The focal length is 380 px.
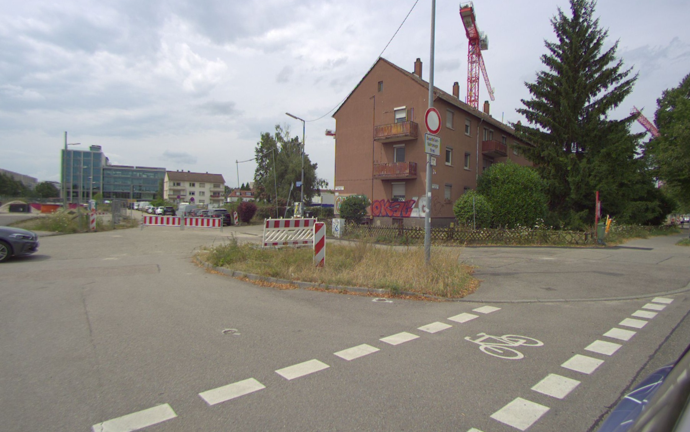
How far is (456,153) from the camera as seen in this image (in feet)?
98.2

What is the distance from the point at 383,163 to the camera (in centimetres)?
2848

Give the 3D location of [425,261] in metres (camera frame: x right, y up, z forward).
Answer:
(1.71, -0.92, 8.16)

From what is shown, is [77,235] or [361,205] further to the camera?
[361,205]

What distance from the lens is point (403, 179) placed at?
28639mm

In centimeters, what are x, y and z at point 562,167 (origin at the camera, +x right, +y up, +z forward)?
(1679, 359, 2987)

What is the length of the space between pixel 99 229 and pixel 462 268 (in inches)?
991

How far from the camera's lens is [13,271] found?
900 cm

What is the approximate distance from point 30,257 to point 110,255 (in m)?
2.22

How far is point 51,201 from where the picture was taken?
60781 millimetres

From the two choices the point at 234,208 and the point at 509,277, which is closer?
the point at 509,277

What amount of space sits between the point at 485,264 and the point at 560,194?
24.1 m

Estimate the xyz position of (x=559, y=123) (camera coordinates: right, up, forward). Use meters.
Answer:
(16.18, 6.72, 29.10)

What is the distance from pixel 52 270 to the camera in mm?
9355

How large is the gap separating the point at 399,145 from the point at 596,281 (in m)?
21.7

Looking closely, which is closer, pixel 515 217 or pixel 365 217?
pixel 515 217

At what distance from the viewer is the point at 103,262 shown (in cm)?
1062

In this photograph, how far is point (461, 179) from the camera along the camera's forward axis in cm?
3065

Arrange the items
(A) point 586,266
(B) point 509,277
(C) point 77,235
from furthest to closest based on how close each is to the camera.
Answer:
1. (C) point 77,235
2. (A) point 586,266
3. (B) point 509,277

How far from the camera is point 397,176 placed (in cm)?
2789

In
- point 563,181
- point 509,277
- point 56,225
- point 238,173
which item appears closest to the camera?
point 509,277

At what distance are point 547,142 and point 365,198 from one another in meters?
15.8

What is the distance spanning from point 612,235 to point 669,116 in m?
39.5
